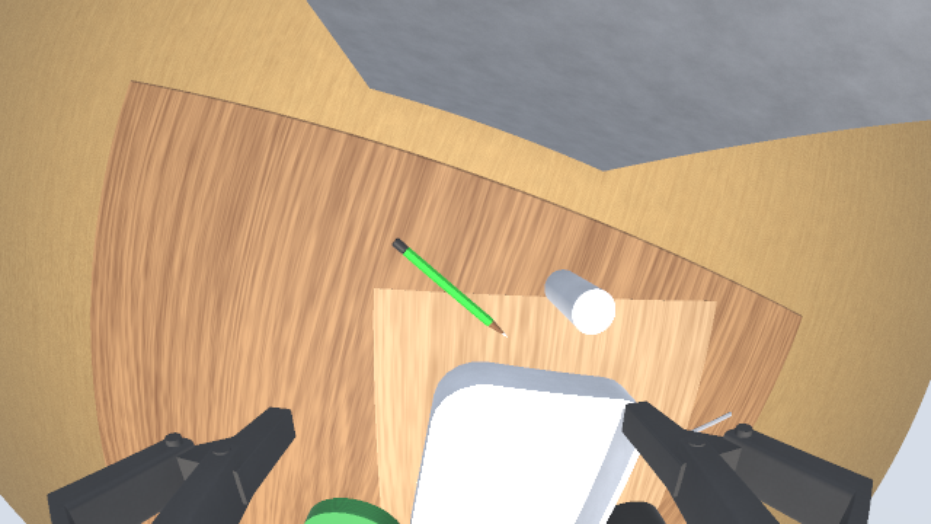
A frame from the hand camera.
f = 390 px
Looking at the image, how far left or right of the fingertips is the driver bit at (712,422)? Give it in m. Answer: 0.279 m right to line up with the driver bit at (712,422).
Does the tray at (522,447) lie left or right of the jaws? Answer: Should be right.
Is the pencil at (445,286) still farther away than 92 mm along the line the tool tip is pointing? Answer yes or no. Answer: yes
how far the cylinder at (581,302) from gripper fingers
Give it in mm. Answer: It's 161 mm.
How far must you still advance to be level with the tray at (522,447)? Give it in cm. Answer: Roughly 22.2 cm ahead of the tips.
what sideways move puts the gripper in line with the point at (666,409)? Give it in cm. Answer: I'd say 21.4 cm right.
